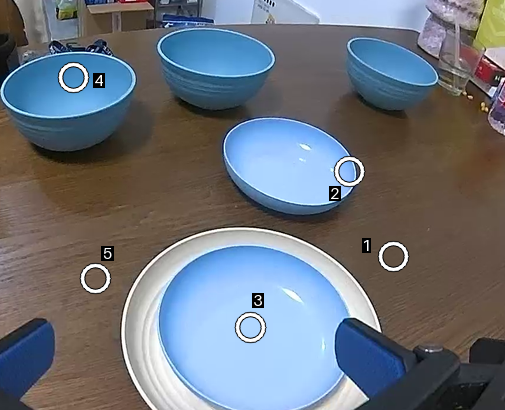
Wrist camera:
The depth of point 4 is 0.498 m.
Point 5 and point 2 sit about 0.288 m from each other.
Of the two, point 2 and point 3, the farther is point 2.
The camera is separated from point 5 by 0.358 m.
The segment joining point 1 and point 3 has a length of 0.183 m.
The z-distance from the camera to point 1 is 0.441 m.
